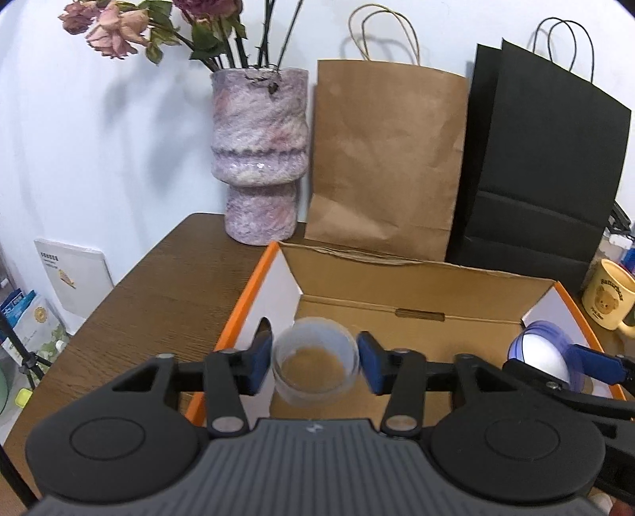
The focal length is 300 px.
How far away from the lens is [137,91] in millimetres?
408

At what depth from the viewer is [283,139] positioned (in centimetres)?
33.0

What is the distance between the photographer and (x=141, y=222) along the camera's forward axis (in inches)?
22.43

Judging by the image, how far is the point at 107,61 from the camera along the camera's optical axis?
14.60 inches

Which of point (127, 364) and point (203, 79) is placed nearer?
point (127, 364)

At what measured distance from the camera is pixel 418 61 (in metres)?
0.324

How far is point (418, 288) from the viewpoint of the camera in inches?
11.65

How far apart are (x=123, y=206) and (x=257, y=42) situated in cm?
45.1

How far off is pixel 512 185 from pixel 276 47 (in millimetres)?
382

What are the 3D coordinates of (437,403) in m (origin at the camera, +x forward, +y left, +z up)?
(0.219, -0.105, -0.120)

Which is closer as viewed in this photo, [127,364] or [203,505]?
[203,505]

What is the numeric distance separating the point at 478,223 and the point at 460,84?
0.612 feet

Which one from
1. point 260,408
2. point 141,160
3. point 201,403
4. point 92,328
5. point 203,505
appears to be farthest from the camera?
point 141,160

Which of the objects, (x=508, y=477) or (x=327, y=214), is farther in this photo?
(x=327, y=214)

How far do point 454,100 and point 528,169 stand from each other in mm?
130

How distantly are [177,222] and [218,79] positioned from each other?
34.3 cm

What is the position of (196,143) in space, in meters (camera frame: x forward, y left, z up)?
(0.458, 0.208, 0.210)

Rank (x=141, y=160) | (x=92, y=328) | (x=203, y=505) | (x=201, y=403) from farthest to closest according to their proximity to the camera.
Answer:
1. (x=141, y=160)
2. (x=92, y=328)
3. (x=201, y=403)
4. (x=203, y=505)

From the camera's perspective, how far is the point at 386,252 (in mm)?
409

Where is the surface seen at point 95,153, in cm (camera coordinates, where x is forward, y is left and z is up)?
(48.9, 48.9, 24.6)

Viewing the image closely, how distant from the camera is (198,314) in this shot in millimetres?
296

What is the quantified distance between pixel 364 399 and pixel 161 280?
27.5 centimetres

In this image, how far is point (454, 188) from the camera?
360 mm
